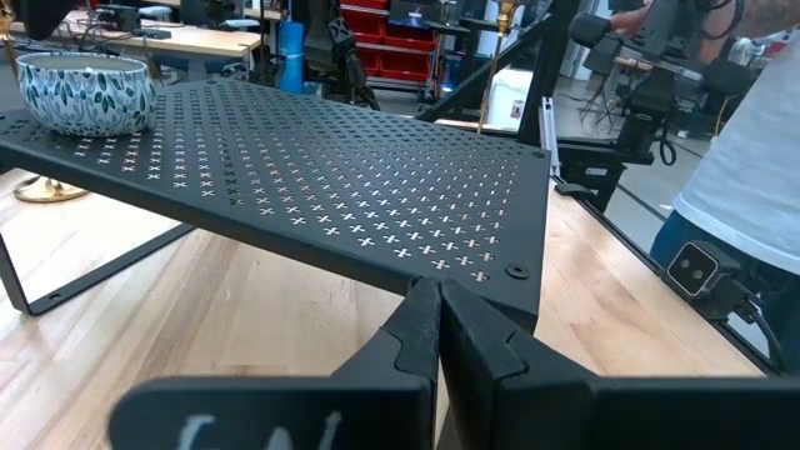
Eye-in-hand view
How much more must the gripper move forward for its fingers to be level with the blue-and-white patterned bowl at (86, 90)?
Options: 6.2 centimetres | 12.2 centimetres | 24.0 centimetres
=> 12.2 centimetres
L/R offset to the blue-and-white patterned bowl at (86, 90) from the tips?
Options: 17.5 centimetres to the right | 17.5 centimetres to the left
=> 17.5 centimetres to the left
